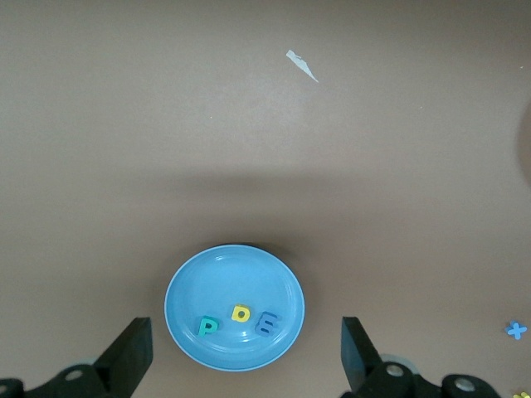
Depth-wise, along the approach, the blue plate @ (235, 302) lies in front of the fingers by 30.0 centimeters.
With respect to the gripper tips, the lateral displacement of the blue plate @ (235, 302) is 3.8 centimeters left.
